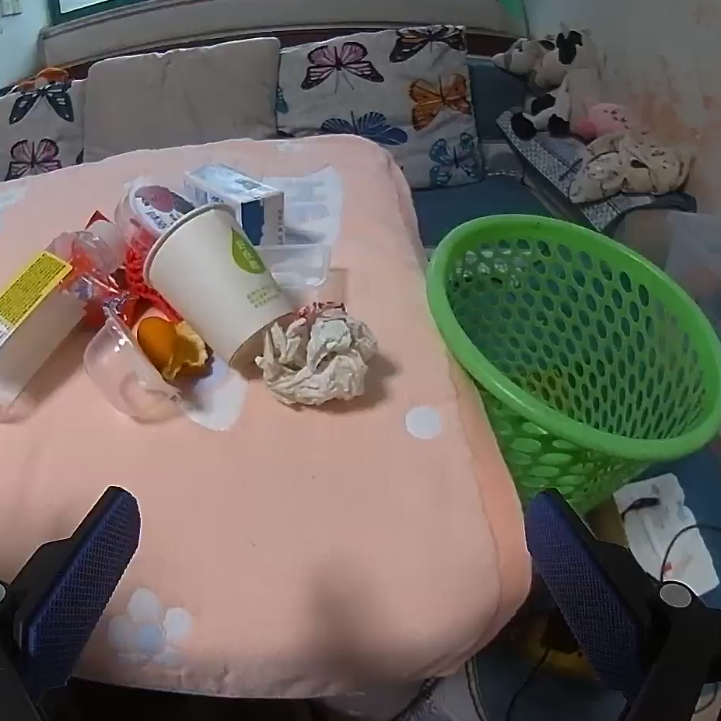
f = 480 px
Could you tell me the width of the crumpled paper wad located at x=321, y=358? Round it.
About 7 cm
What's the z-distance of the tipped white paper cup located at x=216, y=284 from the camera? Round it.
About 27 cm
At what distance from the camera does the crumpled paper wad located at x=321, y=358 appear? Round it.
About 26 cm
